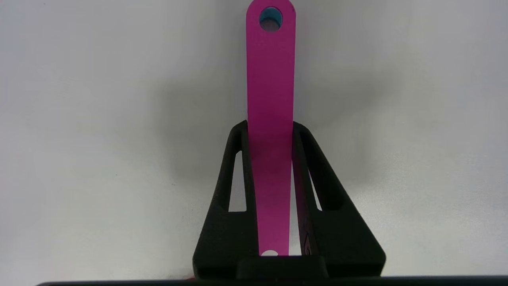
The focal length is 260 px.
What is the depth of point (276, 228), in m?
0.126
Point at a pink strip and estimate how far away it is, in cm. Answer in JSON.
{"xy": [270, 79], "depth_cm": 10.1}
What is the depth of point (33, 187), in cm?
14.6
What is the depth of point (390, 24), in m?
0.112
